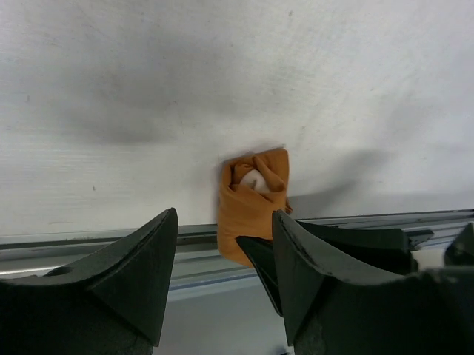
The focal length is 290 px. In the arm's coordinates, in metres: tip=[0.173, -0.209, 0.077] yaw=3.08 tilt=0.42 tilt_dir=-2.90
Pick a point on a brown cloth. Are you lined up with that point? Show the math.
Brown cloth: pixel (246, 210)
Where the gripper would land: (191, 145)
Offset right in the picture: about 0.029 m
Offset up in the picture: about -0.049 m
Picture right, in the arm's axes = (cos(yaw), sin(yaw)) = (cos(3.08), sin(3.08)) = (-0.998, 0.062)
Picture up, in the arm's axes = (-sin(yaw), cos(yaw)) = (-0.062, -0.998)
Move = offset right * picture right + offset up * picture up = 0.029 * (-0.998, 0.062) + (-0.049) * (-0.062, -0.998) = (-0.026, 0.051) m
Target = tip + move = (0.173, -0.209) + (-0.026, 0.051) = (0.147, -0.158) m
Distance to move = sqrt((-0.026)^2 + 0.051^2) = 0.057 m
Lined up (within 0.02 m)? 0.057 >= 0.02, so no
